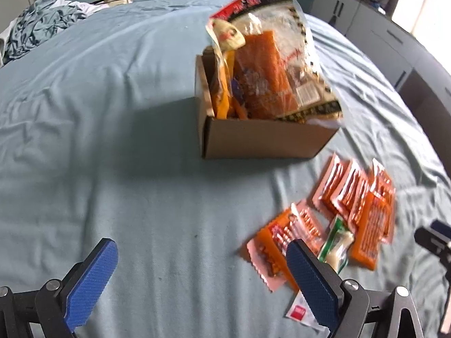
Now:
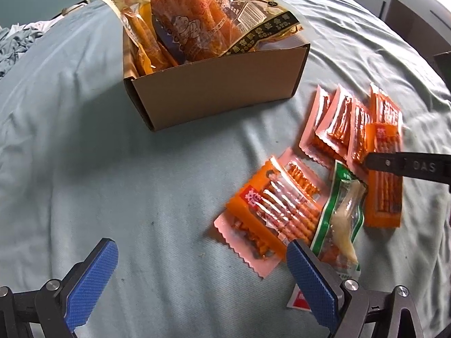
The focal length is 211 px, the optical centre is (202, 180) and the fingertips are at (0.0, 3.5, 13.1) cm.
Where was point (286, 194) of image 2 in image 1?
[298, 233]
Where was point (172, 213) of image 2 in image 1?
[213, 230]
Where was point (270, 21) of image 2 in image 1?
[323, 105]
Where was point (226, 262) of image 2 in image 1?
[248, 275]
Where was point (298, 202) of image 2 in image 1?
[305, 240]
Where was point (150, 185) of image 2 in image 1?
[197, 204]
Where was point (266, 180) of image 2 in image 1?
[287, 220]
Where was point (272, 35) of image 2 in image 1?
[320, 115]
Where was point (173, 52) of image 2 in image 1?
[238, 99]
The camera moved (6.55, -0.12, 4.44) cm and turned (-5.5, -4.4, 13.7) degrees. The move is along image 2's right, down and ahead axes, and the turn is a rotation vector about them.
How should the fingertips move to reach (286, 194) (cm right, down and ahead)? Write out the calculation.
In image 1: (298, 233)
Lens distortion: too large to triangulate
Depth ≈ 17.2 cm
Right of the camera ≈ 7.2 cm
Down from the camera ≈ 1.2 cm
From the fingertips = (right, down, depth) - fingertips = (7.2, 1.2, 17.2) - (0.0, 3.5, 13.1) = (7.2, -2.3, 4.1) cm
Between the fingers? no
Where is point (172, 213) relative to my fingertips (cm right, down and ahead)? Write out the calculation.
In image 1: (213, 230)
Lens distortion: small
With the camera's turn undone = (213, 230) rotated by (5.5, 4.4, -13.7) degrees = (238, 204)
Shift in x = 238 - 172 = 66 px
Pixels from centre = 238 - 202 = 36 px
Depth = (focal length × move right - pixels from centre × move ahead) / shift = (211 × 6.55 - 36 × 4.44) / 66 = (1382.05 - 159.84) / 66 = 1222.21 / 66 = 18.5 cm
Right of the camera = (x - centre x) × depth / focal length = (172 - 202) × 18.5 / 211 = -2.6 cm
Down from the camera = (y - centre y) × depth / focal length = (213 - 180) × 18.5 / 211 = 2.9 cm
From the fingertips = (right, down, depth) - fingertips = (-2.6, 2.9, 18.5) - (0.0, 3.5, 13.1) = (-2.6, -0.6, 5.4) cm
Between the fingers? no
